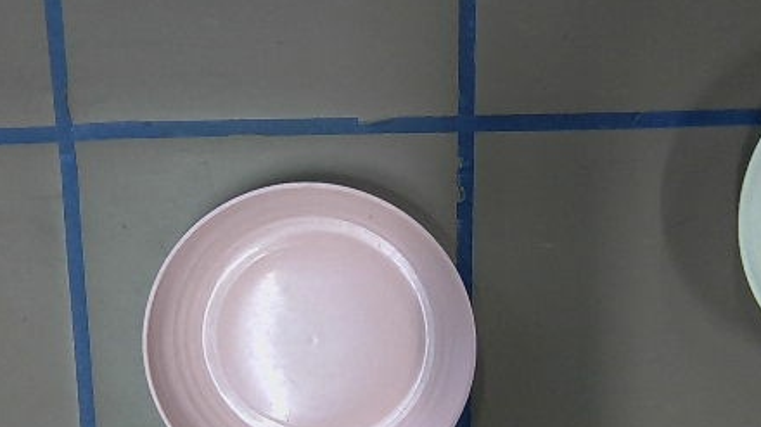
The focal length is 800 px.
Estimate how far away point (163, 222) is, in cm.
49.9
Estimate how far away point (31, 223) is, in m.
0.500
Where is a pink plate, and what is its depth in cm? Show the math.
Position in the image: (308, 337)
Edge pixels: (144, 344), (474, 344)
Apparent size = 474 - 144 = 330 px
Real size ≈ 20.1 cm
Distance = focal length * real size / apparent size = 800 * 20.1 / 330 = 48.7 cm
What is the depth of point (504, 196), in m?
0.491
